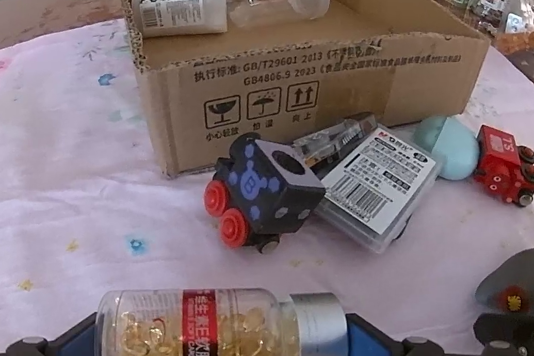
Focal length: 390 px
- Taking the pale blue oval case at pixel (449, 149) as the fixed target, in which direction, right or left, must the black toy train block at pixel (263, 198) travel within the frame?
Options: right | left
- right
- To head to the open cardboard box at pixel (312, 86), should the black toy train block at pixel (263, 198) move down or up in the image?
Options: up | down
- up
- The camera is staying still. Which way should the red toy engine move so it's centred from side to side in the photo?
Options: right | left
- left
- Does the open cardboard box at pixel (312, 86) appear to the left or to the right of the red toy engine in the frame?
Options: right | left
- left
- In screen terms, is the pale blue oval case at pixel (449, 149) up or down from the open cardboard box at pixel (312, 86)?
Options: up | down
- down
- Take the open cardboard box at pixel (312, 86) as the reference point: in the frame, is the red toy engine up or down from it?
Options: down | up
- down
